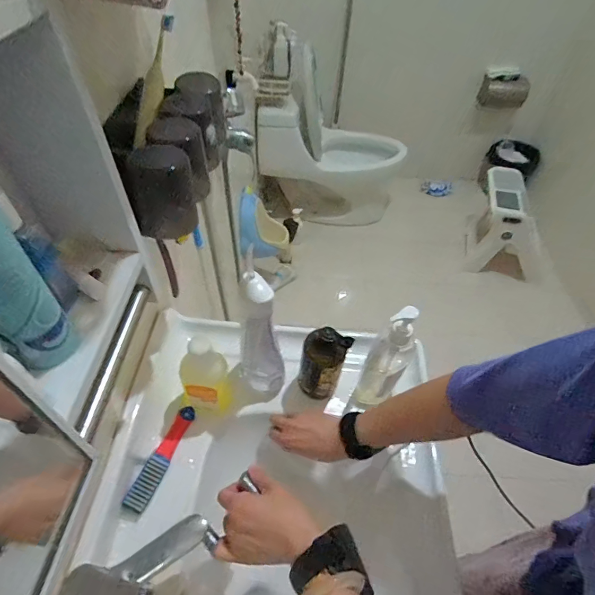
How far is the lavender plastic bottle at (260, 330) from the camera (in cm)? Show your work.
Edges: (252, 247), (252, 389)
True span across the line of sight ≈ 20.8 cm
Span in the image = 389 - 247 = 142 px
Focal length ≈ 400 px
Depth = focal length × true span / span in the image = 400 × 20.8 / 142 = 58.6 cm
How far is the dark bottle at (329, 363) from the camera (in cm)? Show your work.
Edges: (334, 328), (307, 395)
True span across the line of sight ≈ 11.1 cm
Span in the image = √((334 - 307)² + (395 - 328)²) = 72 px
Depth = focal length × true span / span in the image = 400 × 11.1 / 72 = 61.7 cm
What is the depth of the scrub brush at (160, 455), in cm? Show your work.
Edges: (192, 407), (130, 511)
True span across the line of sight ≈ 17.2 cm
Span in the image = √((192 - 130)² + (511 - 407)²) = 121 px
Depth = focal length × true span / span in the image = 400 × 17.2 / 121 = 56.9 cm
